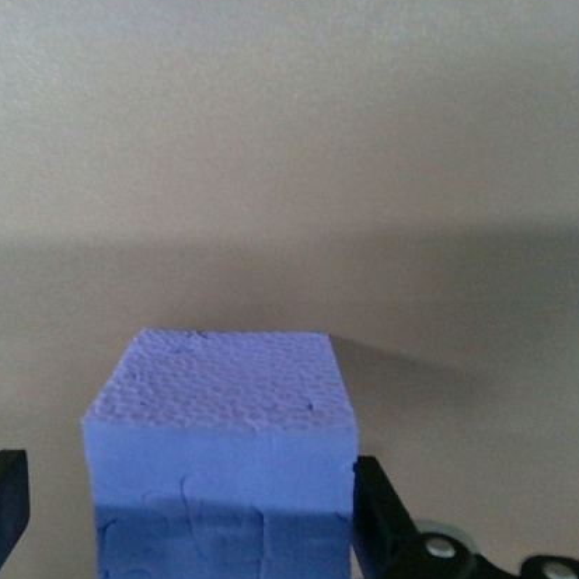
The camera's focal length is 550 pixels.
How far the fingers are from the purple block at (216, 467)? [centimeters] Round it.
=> roughly 5 cm
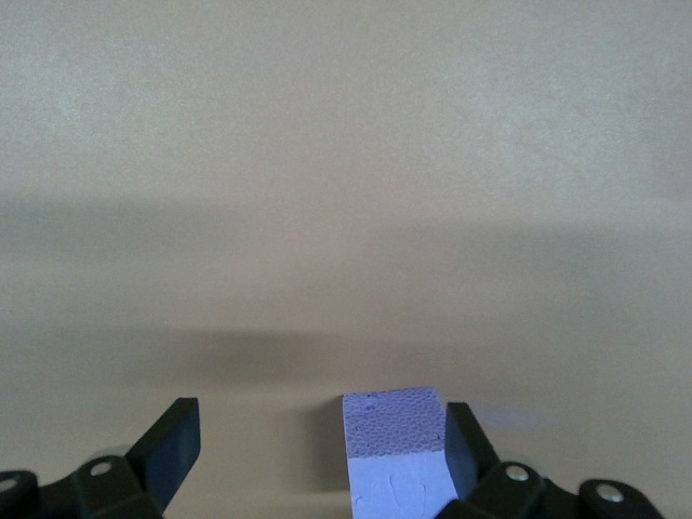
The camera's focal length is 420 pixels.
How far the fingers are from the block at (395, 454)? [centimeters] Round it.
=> roughly 6 cm
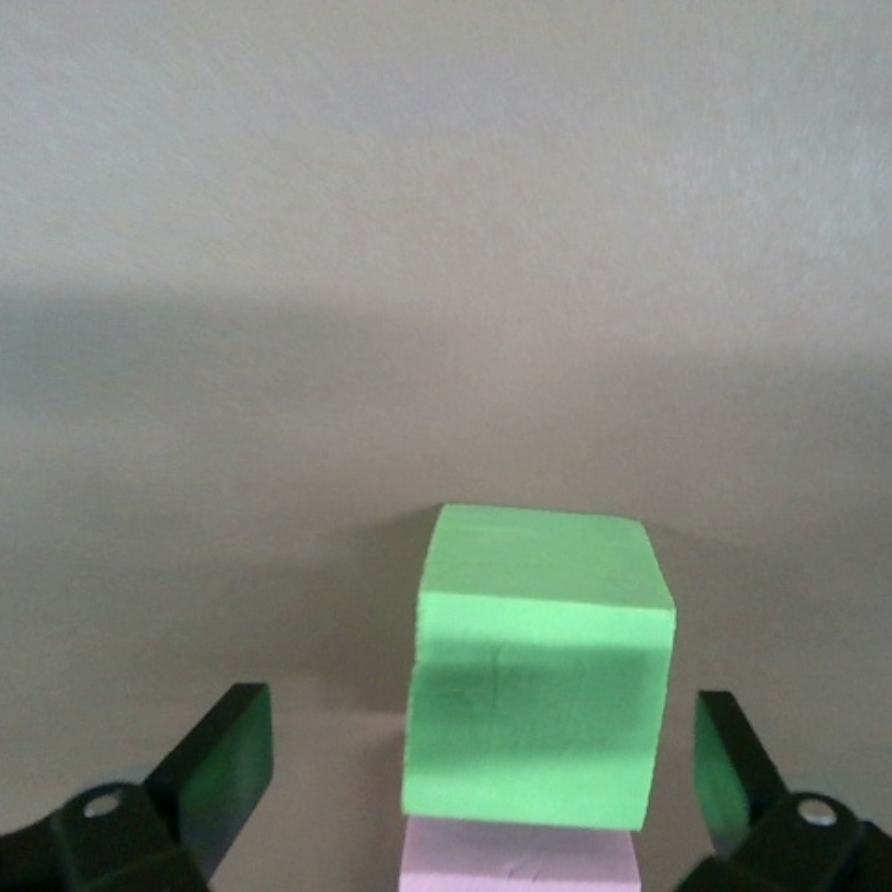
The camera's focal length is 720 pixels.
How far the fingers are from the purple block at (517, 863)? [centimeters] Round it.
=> roughly 3 cm
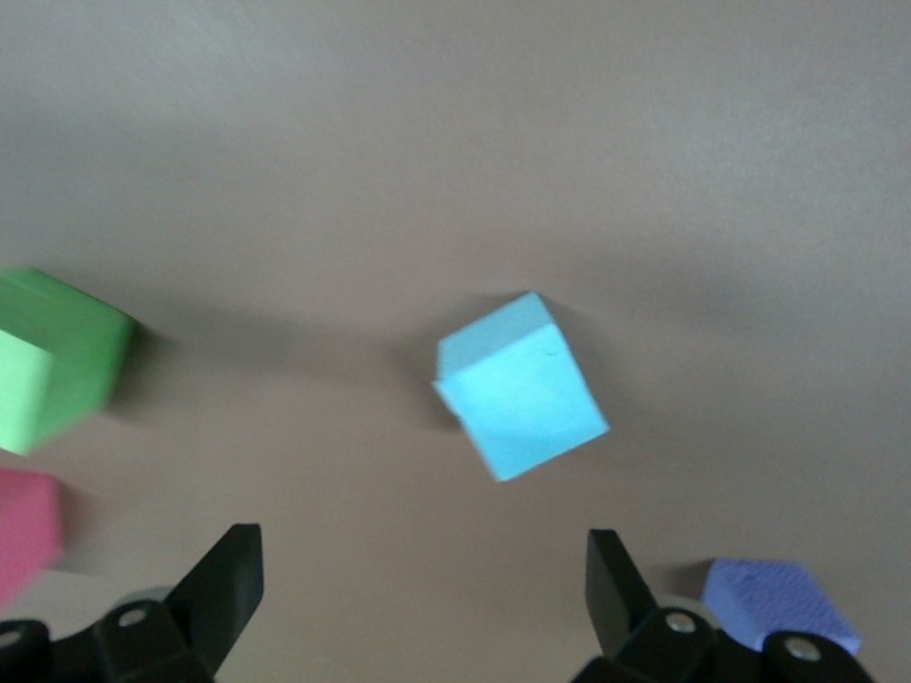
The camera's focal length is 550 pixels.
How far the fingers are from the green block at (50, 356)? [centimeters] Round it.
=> roughly 20 cm
